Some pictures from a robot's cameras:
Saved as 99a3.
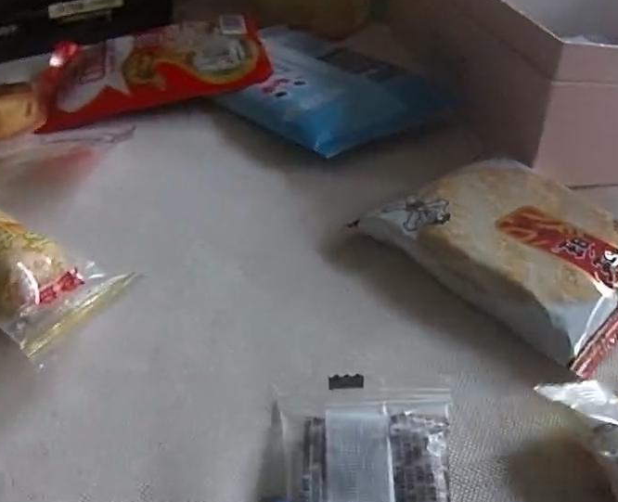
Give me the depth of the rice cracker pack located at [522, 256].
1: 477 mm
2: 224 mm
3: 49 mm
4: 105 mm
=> 2
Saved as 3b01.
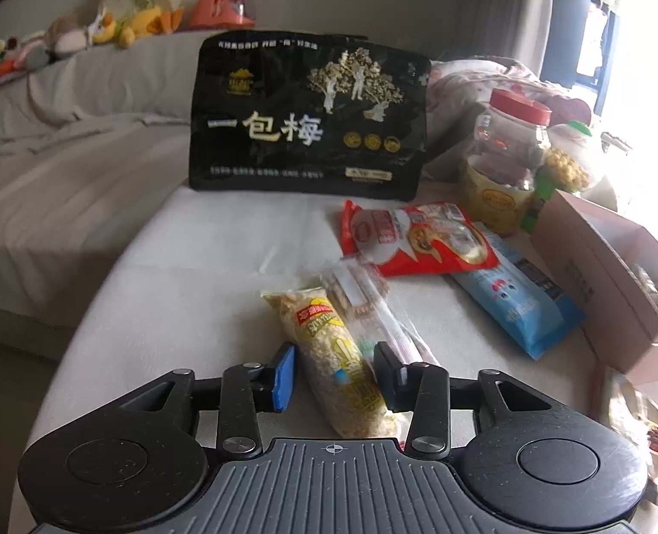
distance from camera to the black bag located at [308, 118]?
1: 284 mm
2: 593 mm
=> 1
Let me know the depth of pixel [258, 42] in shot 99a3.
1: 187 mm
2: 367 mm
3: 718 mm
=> 2
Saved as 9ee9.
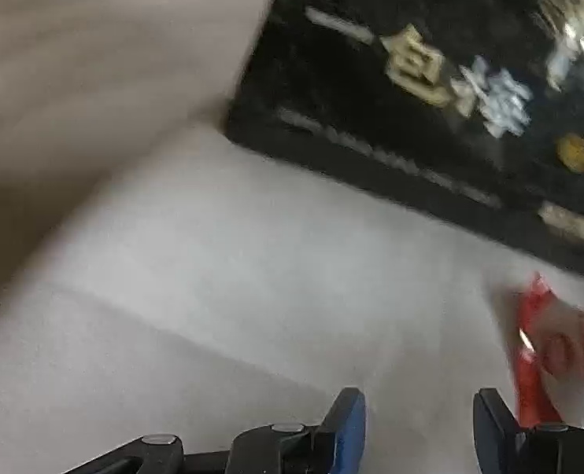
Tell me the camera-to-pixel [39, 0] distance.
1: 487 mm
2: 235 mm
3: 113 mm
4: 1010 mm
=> 1
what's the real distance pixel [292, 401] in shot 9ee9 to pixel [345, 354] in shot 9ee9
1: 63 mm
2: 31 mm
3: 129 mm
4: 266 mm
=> 2
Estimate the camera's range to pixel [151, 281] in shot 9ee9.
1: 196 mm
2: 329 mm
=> 1
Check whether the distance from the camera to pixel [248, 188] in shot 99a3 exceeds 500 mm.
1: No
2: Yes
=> 1
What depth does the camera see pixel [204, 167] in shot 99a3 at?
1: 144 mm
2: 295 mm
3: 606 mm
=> 2
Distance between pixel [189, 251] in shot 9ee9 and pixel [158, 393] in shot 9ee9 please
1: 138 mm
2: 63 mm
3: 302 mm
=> 2
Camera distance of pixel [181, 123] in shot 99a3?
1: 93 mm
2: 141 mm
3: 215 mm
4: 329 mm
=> 4
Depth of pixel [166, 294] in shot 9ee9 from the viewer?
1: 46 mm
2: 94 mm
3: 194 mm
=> 3
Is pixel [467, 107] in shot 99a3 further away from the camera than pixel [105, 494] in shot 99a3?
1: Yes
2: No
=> 1
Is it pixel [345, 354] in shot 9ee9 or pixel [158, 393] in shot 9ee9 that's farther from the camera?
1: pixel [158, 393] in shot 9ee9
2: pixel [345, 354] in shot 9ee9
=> 2
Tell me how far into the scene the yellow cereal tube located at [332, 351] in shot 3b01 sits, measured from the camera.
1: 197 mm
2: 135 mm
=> 2
